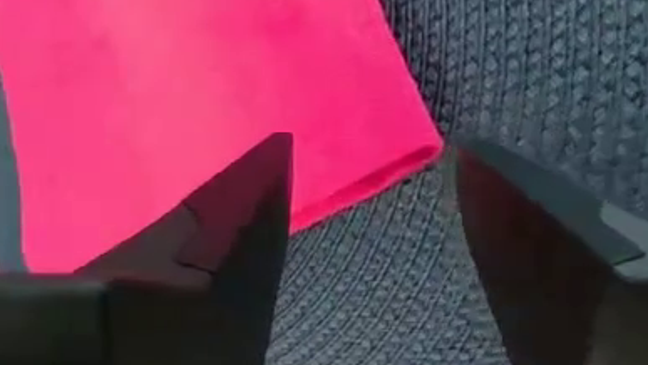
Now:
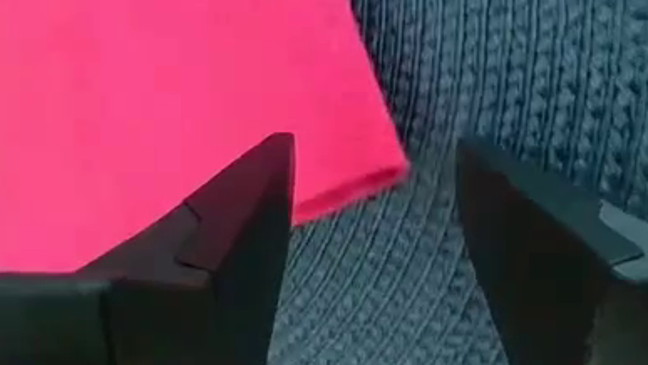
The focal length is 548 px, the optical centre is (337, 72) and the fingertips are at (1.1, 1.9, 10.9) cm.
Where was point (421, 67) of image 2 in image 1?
[447, 57]
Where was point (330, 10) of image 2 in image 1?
[362, 13]
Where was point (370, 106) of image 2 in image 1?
[404, 93]
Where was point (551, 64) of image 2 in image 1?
[566, 45]
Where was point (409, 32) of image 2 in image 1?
[434, 27]
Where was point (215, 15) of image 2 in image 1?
[249, 26]
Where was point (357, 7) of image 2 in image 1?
[386, 8]
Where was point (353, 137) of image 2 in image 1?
[388, 124]
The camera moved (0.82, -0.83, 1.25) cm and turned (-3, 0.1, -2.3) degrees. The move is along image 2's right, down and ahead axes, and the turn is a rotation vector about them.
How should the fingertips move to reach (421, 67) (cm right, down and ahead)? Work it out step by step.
Match in image 1: (447, 57)
Lens distortion: small
Corrected for the turn = (447, 57) rotated by (3, -0.1, 2.3) degrees = (447, 33)
Disparity in y = 33 - 67 = -34 px
Pixels from centre = 33 - 72 = -39 px
Depth = (focal length · move down - pixels from centre · move ahead) / disparity = (548 · (-0.83) - (-39) · 1.25) / (-34) = (-454.84 - (-48.75)) / (-34) = -406.09 / (-34) = 11.9 cm
Right of the camera = (x - centre x) · depth / focal length = (421 - 337) · 11.9 / 548 = 1.8 cm
Down from the camera = (y - centre y) · depth / focal length = (67 - 72) · 11.9 / 548 = -0.1 cm
From the fingertips = (right, down, depth) - fingertips = (1.8, -0.1, 11.9) - (1.1, 1.9, 10.9) = (0.7, -2.0, 1.0) cm
Would closing now pinch that exact spot? no
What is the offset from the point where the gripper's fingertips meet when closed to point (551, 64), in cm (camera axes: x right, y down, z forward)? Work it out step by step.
Match in image 1: (566, 45)
Lens distortion: small
Corrected for the turn = (566, 45) rotated by (3, -0.1, 2.3) degrees = (567, 25)
Disparity in y = 25 - 64 = -39 px
Pixels from centre = 25 - 72 = -47 px
Depth = (focal length · move down - pixels from centre · move ahead) / disparity = (548 · (-0.83) - (-47) · 1.25) / (-39) = (-454.84 - (-58.75)) / (-39) = -396.09 / (-39) = 10.2 cm
Right of the camera = (x - centre x) · depth / focal length = (551 - 337) · 10.2 / 548 = 4.0 cm
Down from the camera = (y - centre y) · depth / focal length = (64 - 72) · 10.2 / 548 = -0.1 cm
From the fingertips = (right, down, depth) - fingertips = (4.0, -0.1, 10.2) - (1.1, 1.9, 10.9) = (2.9, -2.0, -0.7) cm
Would closing now pinch that exact spot? no
